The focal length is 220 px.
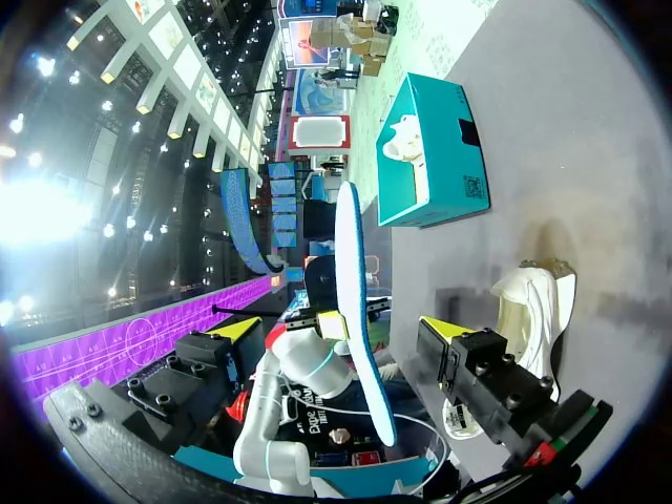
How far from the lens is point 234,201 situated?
749.8 cm

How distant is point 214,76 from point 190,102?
5.862ft

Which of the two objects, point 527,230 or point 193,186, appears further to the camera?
point 193,186

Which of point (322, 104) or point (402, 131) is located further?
point (322, 104)

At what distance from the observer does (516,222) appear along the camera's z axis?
0.929 feet

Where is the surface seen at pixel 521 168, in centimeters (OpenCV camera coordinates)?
(29.1, -11.8, 25.6)

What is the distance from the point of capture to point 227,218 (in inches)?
304.35

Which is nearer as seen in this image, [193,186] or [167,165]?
[167,165]

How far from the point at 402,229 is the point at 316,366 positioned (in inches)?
25.74

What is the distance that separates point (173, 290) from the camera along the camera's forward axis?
5467 millimetres

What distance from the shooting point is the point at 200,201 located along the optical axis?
6542 millimetres

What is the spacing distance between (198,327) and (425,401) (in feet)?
27.50

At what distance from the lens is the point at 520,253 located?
0.899 ft

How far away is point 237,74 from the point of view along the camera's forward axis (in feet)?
20.64

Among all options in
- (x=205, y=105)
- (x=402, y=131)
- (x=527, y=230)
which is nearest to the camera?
(x=527, y=230)

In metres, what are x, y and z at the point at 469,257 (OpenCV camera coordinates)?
(0.281, 0.035, 0.427)

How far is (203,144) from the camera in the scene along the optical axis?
19.394 ft

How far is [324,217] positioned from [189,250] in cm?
480.9

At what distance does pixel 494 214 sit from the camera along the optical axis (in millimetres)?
342

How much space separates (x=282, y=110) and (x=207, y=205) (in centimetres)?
471.2

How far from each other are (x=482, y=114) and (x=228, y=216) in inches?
340.81

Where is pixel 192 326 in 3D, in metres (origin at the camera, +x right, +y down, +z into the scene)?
(-5.162, 2.945, 6.100)

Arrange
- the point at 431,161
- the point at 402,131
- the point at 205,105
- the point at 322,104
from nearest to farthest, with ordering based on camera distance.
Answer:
the point at 431,161 < the point at 402,131 < the point at 205,105 < the point at 322,104
